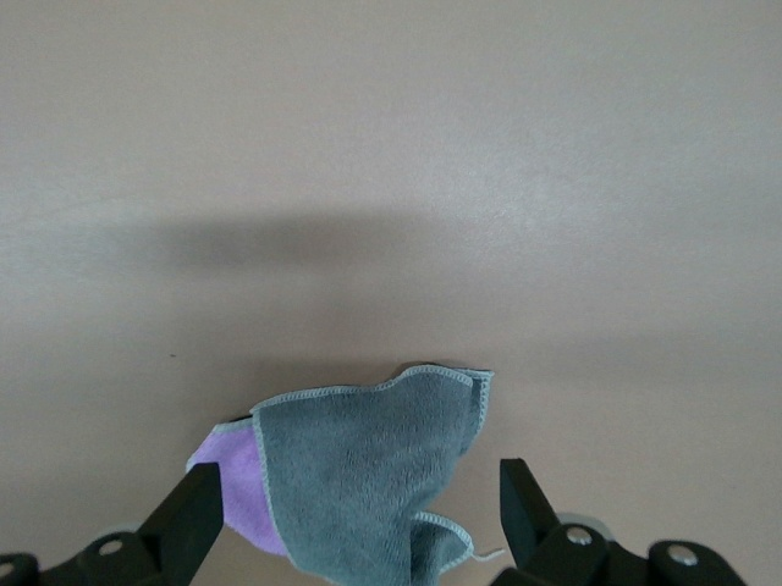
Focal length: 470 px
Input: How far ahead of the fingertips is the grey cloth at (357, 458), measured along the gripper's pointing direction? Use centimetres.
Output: 8.8 centimetres
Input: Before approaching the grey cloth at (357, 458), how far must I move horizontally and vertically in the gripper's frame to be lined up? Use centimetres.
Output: 0.8 centimetres to the left / 4.0 centimetres down
